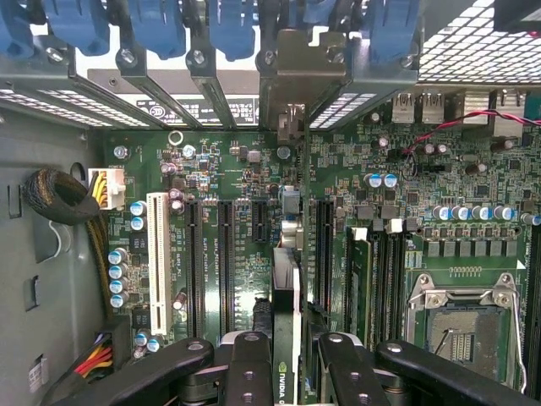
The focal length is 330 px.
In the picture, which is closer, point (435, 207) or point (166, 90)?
point (166, 90)

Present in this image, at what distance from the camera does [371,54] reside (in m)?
0.093

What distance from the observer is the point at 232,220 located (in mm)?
209

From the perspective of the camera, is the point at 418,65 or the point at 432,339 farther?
the point at 432,339

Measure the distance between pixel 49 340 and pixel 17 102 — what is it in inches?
4.43

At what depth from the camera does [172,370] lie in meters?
0.089

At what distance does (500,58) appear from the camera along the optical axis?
13.6 centimetres

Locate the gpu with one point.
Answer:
(286, 280)

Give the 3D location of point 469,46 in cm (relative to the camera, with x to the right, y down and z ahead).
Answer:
(7.5, -6.0, 12.4)

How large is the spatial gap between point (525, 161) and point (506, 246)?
0.056 metres

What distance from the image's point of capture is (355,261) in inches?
7.99

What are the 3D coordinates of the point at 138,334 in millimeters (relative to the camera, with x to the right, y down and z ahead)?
(-83, 80, 207)

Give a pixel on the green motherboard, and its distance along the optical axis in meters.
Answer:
[422,194], 0.212 meters

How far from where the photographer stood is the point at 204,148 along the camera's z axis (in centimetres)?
20.5

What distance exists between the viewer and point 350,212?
0.212 meters

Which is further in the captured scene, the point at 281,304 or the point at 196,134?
the point at 196,134

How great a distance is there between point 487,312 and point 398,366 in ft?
0.550

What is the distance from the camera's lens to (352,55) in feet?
0.316

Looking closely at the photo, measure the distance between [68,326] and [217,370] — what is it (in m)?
0.126
